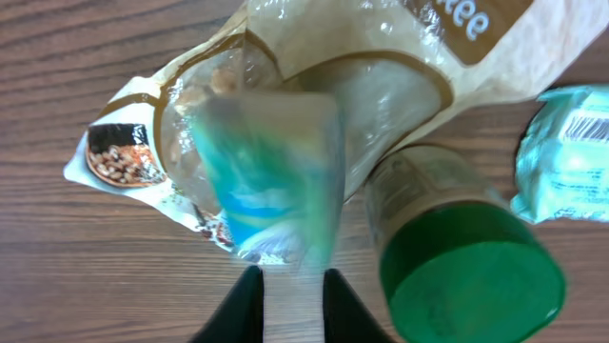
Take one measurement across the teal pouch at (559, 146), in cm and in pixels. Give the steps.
Physical size ~ 7.0 cm
Edge pixels: (559, 89), (559, 217)
Apparent size = 217 - 89 = 128 px
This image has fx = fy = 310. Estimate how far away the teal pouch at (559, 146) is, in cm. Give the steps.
Depth = focal length * physical size / apparent size = 310 * 7.0 / 128 = 17.0 cm
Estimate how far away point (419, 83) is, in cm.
12.2
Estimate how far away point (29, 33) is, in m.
0.16
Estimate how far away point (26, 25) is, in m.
0.16
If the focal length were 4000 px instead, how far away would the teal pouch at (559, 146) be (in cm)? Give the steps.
Depth = focal length * physical size / apparent size = 4000 * 7.0 / 128 = 218.8 cm
